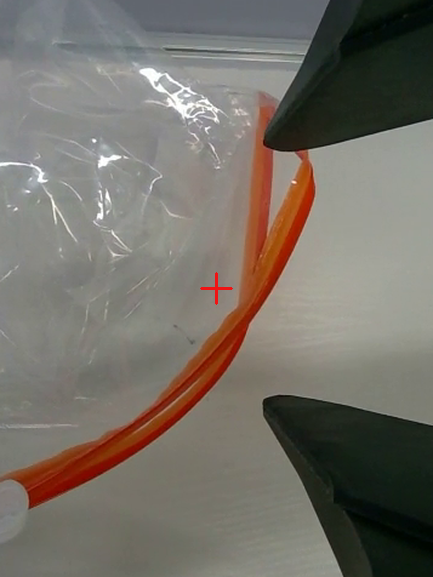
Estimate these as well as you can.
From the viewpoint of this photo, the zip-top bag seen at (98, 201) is twenty-five centimetres away.
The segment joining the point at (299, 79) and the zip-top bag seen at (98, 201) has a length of seventeen centimetres.
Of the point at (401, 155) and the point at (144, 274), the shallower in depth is the point at (144, 274).
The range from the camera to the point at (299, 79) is eleven centimetres.
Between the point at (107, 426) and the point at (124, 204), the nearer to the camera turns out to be the point at (107, 426).
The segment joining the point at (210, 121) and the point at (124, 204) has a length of eight centimetres.
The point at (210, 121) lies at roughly twenty-nine centimetres from the camera.
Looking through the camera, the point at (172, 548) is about twenty centimetres away.
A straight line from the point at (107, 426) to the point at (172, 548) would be six centimetres long.
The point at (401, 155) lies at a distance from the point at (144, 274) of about nineteen centimetres.
